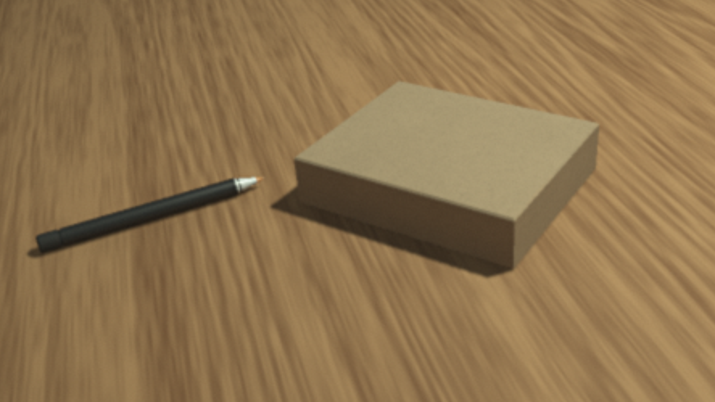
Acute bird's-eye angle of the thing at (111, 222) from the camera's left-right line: 24 deg
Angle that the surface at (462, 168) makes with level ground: 0 deg
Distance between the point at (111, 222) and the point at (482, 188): 15.4 cm
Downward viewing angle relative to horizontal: 33 deg
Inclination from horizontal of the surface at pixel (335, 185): 90 deg
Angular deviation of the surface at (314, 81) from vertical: 90 deg
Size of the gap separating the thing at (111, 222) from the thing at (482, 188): 2.4 cm
